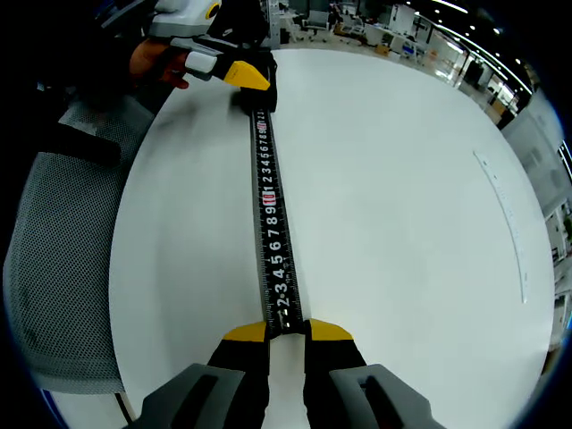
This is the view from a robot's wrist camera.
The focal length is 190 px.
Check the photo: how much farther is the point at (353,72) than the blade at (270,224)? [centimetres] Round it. 13
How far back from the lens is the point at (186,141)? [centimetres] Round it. 20
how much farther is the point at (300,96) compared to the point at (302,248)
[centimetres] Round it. 8
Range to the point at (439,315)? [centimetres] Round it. 12
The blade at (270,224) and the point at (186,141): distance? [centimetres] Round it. 17
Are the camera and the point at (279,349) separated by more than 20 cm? nope
